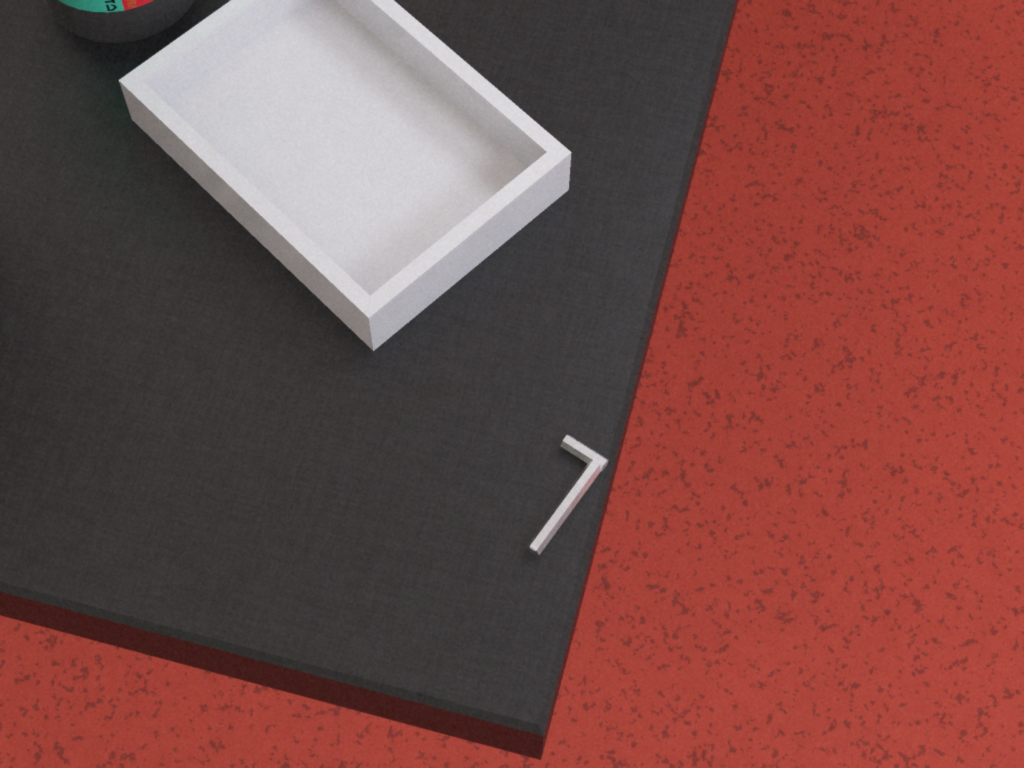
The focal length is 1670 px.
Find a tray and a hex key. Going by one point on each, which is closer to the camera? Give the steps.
Tray: pixel (349, 148), depth ≈ 50.1 cm
Hex key: pixel (571, 494), depth ≈ 45.2 cm
Depths: 45.2 < 50.1
Answer: hex key
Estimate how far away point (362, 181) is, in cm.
49.6
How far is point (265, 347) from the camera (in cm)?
47.5
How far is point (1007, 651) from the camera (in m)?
1.155
